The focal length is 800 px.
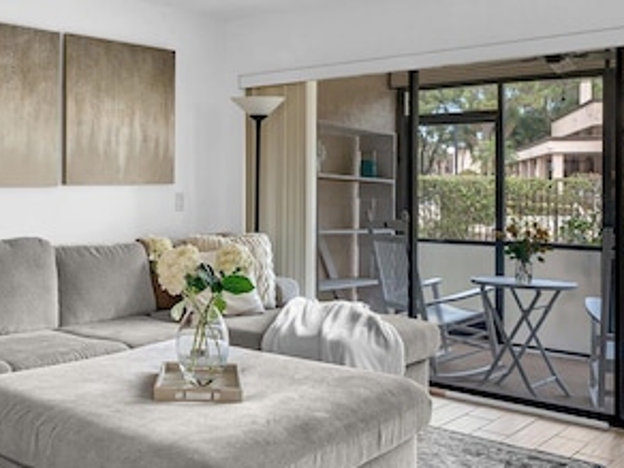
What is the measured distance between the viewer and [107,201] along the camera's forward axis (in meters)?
4.96

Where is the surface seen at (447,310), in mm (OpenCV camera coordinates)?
(825, 475, 5177)

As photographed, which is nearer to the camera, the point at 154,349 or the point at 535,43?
the point at 154,349

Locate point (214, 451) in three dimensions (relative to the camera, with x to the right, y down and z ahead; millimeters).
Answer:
(-271, 599, 2201)

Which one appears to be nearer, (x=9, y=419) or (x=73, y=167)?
(x=9, y=419)

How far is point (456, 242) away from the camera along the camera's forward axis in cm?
517

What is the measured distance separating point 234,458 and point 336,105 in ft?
12.4

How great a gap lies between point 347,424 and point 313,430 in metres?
0.18

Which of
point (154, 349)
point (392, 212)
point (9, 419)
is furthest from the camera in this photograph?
point (392, 212)

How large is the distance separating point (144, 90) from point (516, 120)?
2296 mm

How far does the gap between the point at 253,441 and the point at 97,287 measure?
2243 mm

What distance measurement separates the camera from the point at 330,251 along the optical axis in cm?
581

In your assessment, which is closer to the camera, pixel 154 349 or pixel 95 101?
pixel 154 349

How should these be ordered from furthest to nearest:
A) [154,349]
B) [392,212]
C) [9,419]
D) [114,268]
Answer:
[392,212] > [114,268] > [154,349] > [9,419]

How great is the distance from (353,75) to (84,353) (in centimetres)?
265

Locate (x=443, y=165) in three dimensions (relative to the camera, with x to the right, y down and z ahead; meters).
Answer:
(0.80, -0.43, 5.15)

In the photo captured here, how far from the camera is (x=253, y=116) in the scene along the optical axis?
17.3ft

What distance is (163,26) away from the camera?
5290mm

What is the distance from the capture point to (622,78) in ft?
14.3

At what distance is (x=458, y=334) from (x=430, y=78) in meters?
1.62

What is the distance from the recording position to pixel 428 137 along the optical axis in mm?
5152

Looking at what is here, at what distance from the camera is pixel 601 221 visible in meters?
4.67

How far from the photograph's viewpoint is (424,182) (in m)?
5.17
